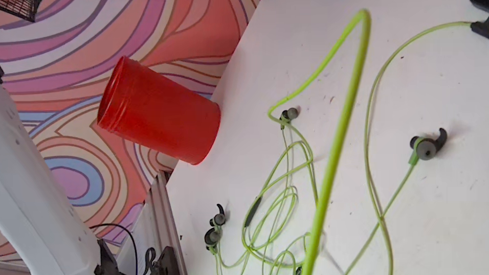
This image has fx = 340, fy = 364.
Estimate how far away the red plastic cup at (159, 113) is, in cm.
48.3
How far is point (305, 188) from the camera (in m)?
0.350
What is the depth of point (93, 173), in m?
0.650
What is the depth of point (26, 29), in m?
0.517
